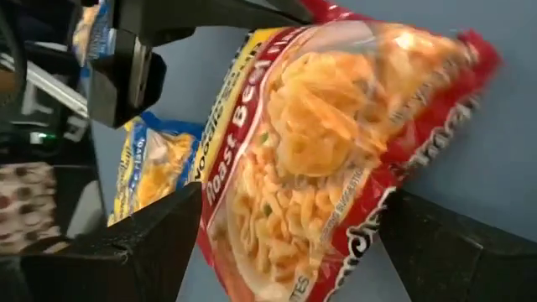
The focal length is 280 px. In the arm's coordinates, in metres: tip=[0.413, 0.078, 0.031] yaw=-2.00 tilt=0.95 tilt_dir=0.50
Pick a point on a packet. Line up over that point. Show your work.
Packet: pixel (336, 143)
Where the gripper would land: (293, 195)
Gap right in the image: about 0.030 m
Gap up in the image: about 0.015 m
Image right, in the arm's axes = (cos(yaw), sin(yaw)) = (cos(-2.00), sin(-2.00)) = (-0.416, -0.909)
Image up, in the arm's axes = (-sin(yaw), cos(yaw)) = (0.909, -0.416)
Move = gap right * image right + gap up * image up = 0.030 * (-0.416, -0.909) + 0.015 * (0.909, -0.416) = (0.001, -0.034) m
New position = tip + move = (0.413, 0.078) + (0.001, -0.034) = (0.414, 0.044) m
Length of the move = sqrt(0.001^2 + (-0.034)^2) = 0.034 m
Lined up before the move (within 0.02 m)? 0.034 >= 0.02, so no
